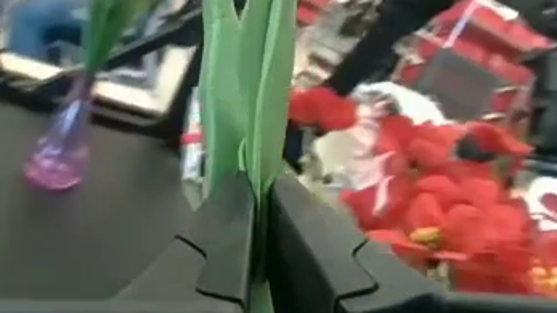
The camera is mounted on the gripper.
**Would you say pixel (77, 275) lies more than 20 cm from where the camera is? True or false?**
True

